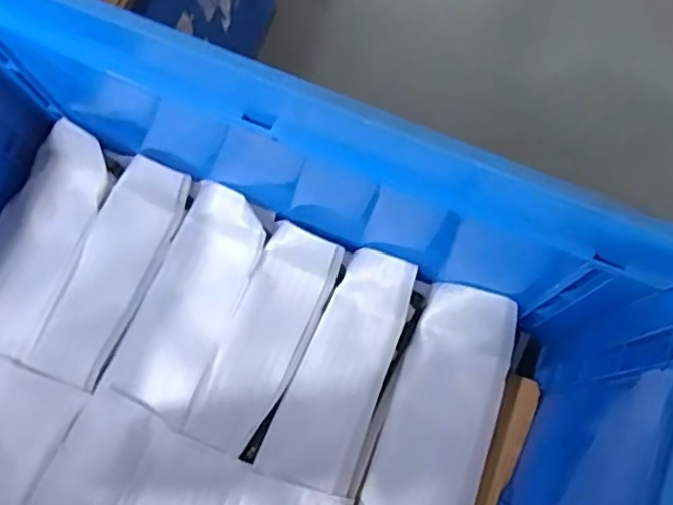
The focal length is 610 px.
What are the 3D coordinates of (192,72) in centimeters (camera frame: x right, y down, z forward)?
(-9.0, -11.3, 39.4)

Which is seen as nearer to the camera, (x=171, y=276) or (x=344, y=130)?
(x=344, y=130)

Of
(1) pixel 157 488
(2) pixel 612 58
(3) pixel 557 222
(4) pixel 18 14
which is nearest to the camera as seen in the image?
(3) pixel 557 222

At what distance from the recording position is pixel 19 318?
62.8 cm

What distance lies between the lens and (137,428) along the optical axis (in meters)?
0.582

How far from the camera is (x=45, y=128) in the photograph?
2.087 ft

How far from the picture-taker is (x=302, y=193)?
0.611 metres

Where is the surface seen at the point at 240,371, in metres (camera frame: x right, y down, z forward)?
(-0.092, 0.115, 0.596)

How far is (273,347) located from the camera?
59.8cm

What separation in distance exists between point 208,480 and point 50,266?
27.0 cm

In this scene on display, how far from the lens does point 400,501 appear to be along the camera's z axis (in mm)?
566

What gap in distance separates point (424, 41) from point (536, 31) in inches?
13.33

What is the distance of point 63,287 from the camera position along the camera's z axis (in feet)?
2.081

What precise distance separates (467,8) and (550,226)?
1644 millimetres

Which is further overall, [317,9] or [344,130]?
[317,9]

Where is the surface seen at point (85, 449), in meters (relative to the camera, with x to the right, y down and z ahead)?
(-0.230, 0.182, 0.578)

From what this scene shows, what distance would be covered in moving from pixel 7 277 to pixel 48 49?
270 mm

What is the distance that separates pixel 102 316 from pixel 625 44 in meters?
1.708

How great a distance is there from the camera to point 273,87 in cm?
36.4

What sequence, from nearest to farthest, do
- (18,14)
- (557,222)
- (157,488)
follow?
(557,222) < (18,14) < (157,488)

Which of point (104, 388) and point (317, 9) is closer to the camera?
point (104, 388)

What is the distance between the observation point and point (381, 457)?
57.7cm

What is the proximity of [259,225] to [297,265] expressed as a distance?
54mm
